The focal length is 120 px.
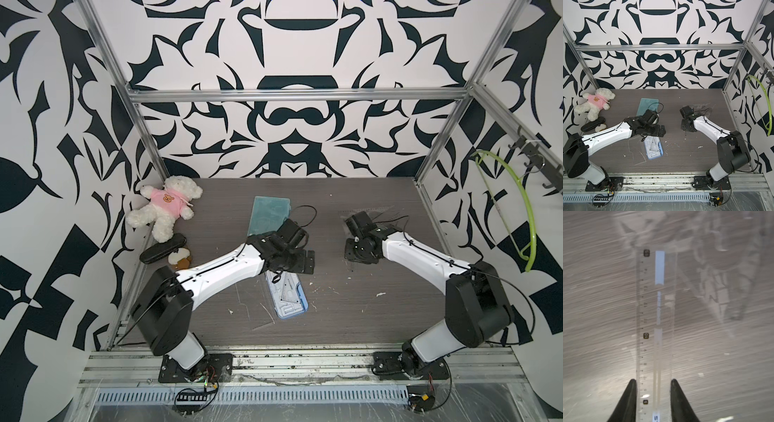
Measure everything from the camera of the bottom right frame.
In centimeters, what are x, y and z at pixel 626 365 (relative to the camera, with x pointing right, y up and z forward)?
(-5.8, -6.2, 15.6)

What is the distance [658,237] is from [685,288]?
0.067 meters

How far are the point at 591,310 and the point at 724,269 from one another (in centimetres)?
17.5

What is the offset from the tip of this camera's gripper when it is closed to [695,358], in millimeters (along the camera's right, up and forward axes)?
(43, -1, 67)

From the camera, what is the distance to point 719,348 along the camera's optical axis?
162 millimetres

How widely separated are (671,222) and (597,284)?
0.381ft

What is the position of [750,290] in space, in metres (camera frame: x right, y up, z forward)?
(0.101, 0.030, 0.157)

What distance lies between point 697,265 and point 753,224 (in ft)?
0.255

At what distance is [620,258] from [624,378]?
5.83 inches

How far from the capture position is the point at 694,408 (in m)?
0.066

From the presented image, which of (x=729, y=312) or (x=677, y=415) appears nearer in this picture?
(x=677, y=415)

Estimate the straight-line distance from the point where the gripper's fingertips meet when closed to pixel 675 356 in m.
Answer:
0.067

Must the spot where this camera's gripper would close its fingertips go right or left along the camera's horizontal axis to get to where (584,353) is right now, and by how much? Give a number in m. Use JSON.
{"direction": "left", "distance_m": 0.106}

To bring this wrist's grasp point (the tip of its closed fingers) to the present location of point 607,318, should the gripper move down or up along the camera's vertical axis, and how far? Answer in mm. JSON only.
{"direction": "up", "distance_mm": 49}

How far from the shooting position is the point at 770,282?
0.518ft

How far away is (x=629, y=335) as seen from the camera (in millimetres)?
152

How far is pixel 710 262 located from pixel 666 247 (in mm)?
57

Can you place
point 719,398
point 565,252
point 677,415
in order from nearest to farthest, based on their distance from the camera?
point 677,415 → point 565,252 → point 719,398

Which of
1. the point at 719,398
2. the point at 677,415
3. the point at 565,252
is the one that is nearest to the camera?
the point at 677,415

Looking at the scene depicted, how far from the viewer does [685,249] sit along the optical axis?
0.148 meters

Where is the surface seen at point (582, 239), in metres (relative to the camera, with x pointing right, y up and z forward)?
(-0.107, 0.090, 0.138)

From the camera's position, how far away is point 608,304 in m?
0.147

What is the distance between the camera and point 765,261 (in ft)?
0.509

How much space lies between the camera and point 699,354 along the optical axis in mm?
161

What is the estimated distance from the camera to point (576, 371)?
0.500 ft

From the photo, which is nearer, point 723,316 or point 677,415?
point 677,415

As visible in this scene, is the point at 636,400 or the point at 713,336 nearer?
the point at 636,400
